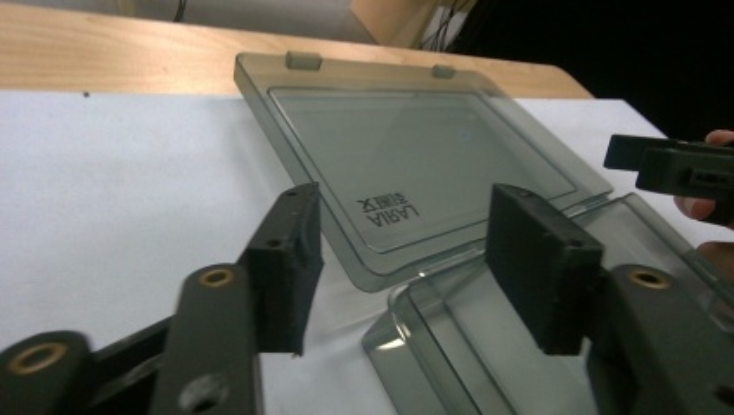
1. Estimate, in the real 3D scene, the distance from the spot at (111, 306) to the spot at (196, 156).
About 7.4 cm
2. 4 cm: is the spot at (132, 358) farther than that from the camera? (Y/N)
Y
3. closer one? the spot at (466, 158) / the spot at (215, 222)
The spot at (215, 222)
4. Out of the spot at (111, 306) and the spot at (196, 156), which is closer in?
The spot at (111, 306)
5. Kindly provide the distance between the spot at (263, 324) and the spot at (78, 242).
About 9.1 cm
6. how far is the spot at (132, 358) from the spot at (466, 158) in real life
About 22.1 cm
